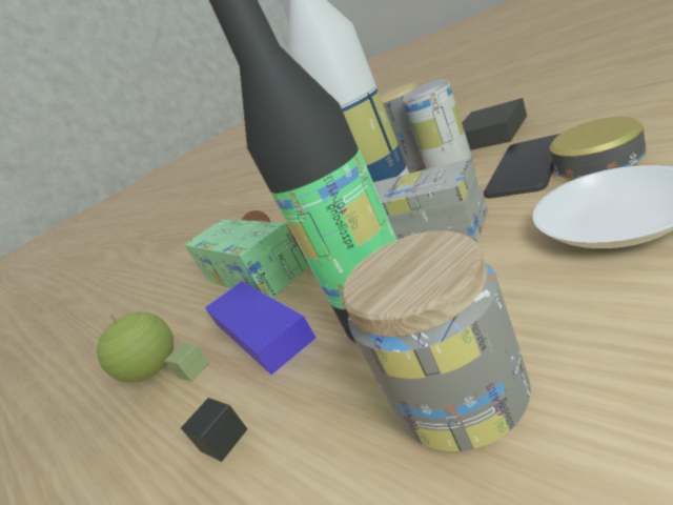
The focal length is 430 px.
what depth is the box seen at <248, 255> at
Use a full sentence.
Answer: The box seen at <248, 255> has a depth from the camera of 49.6 cm.
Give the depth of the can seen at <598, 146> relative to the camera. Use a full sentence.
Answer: The can seen at <598, 146> has a depth from the camera of 42.2 cm.
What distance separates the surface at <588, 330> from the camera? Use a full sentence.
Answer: In camera coordinates, the surface at <588, 330> has a depth of 28.4 cm.
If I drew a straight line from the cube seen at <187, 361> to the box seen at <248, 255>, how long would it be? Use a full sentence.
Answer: Going straight from the cube seen at <187, 361> to the box seen at <248, 255> covers 13.3 cm.
